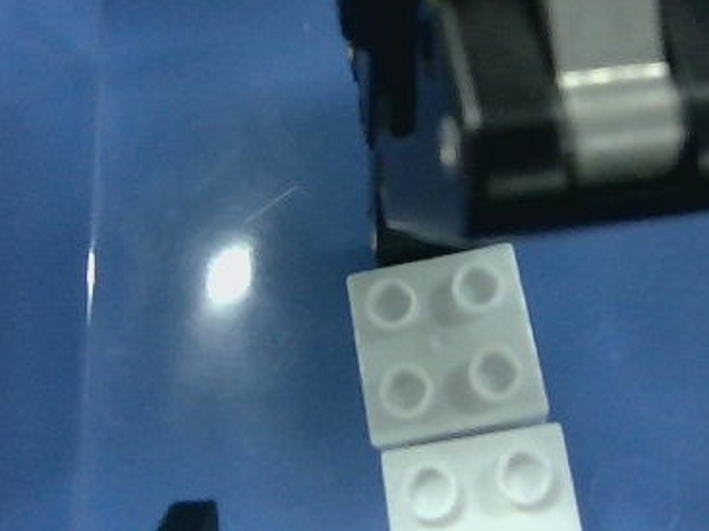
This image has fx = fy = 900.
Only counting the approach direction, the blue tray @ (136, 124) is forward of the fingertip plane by 5.6 cm.
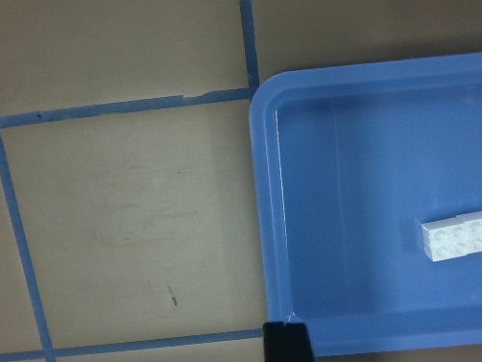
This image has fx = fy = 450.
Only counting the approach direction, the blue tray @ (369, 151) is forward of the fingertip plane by 25.7 cm.
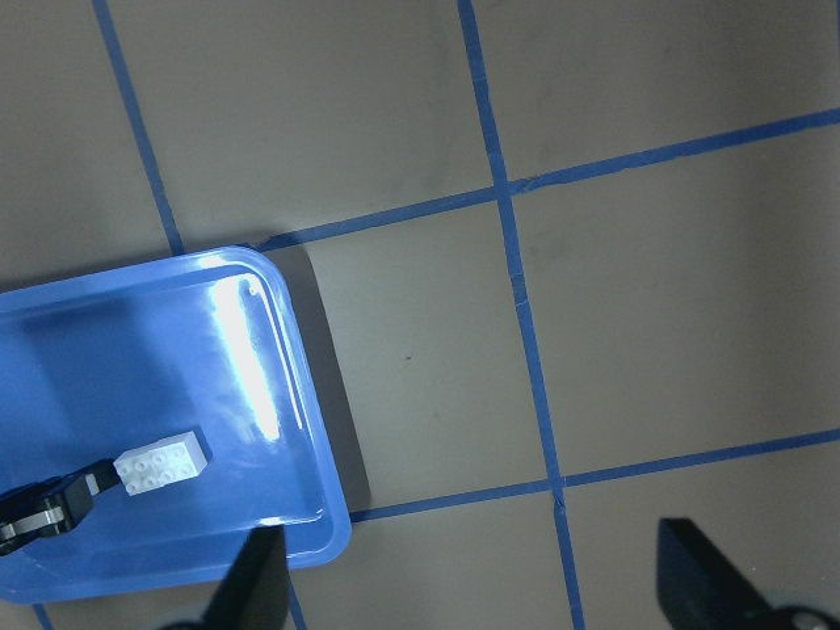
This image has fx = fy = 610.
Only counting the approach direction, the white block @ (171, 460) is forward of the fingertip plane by 31.7 cm.
